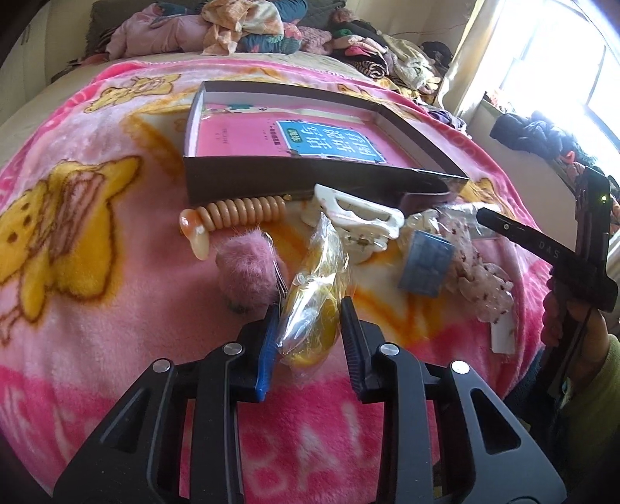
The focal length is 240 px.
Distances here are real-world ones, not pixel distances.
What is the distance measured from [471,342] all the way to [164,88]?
1.852ft

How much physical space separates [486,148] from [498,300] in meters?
1.810

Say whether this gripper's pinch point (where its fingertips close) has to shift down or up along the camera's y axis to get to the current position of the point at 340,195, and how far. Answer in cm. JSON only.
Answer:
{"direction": "up", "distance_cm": 6.9}

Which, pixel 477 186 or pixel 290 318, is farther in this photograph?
pixel 477 186

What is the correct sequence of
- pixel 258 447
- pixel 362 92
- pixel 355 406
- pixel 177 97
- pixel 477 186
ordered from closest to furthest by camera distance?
pixel 258 447, pixel 355 406, pixel 177 97, pixel 477 186, pixel 362 92

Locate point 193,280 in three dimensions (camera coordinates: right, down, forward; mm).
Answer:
(-66, 20, 124)

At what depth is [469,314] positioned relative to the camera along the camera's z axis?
16.3cm

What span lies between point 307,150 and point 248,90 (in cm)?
15.6

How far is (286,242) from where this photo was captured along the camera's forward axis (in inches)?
6.24

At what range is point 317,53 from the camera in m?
1.217

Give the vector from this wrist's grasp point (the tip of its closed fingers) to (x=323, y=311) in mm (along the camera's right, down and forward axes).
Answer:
(7, -5, -23)

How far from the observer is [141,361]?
3.50 inches

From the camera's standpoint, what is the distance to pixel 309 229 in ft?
0.557

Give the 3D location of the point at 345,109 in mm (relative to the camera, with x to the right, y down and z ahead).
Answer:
(60, -227, 347)

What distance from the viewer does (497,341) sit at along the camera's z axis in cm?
14.9

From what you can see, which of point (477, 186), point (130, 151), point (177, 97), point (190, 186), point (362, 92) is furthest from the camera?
point (362, 92)

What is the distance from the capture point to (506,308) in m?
0.127

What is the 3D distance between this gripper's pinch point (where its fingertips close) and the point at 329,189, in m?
0.077

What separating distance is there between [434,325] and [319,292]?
0.332 feet

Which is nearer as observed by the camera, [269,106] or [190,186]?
[190,186]

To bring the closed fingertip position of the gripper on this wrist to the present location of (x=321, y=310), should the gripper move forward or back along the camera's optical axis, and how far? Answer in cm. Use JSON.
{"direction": "back", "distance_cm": 2.4}

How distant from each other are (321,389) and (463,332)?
123mm

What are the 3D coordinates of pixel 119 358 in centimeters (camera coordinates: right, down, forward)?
(-9.9, 5.9, 8.5)

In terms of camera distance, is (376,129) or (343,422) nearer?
(343,422)

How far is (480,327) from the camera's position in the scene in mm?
158

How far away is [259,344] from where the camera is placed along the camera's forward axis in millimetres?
80
